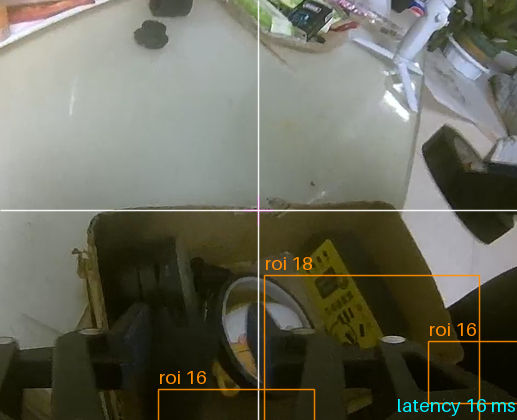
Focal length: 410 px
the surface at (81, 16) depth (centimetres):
42.1
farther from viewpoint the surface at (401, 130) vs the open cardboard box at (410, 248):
surface at (401, 130)
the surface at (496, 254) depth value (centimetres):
140.4
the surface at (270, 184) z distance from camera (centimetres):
38.8
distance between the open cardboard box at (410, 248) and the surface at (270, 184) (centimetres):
14.8
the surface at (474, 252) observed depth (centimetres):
134.5
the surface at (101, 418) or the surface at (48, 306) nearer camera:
surface at (101, 418)
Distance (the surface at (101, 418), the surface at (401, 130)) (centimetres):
59.9
